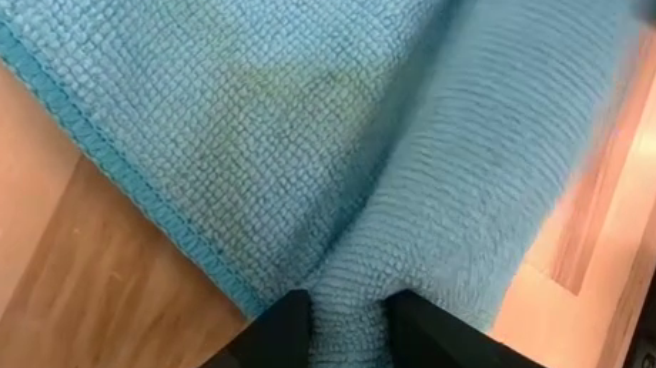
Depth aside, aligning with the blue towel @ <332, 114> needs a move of 0.3 centimetres left and 4.3 centimetres up.
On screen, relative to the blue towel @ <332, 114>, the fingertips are lower.
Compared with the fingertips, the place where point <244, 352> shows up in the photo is lower.
